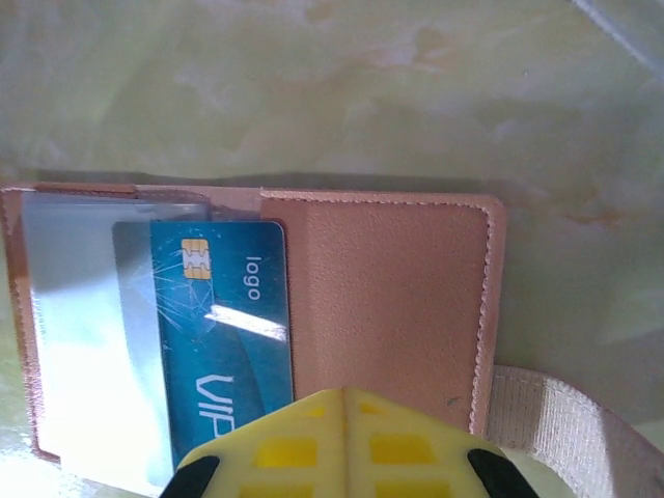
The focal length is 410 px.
> Tell me how far into the scene the surface at (492, 229) sits, measured from the camera. Roughly is fine.
Approximately 9 centimeters.
> Do you think the surface at (175, 422) or the surface at (381, 216) is closer to the camera?
The surface at (381, 216) is closest.
> Which is farther out, the surface at (130, 148) or the surface at (528, 333)?
It's the surface at (130, 148).
> what depth is the surface at (75, 180) at
Roughly is fine.
About 13 centimeters from the camera.
> How far away does the surface at (548, 67) sit from the point where this was shot? Roughly is fine.
I'd say 9 centimeters.
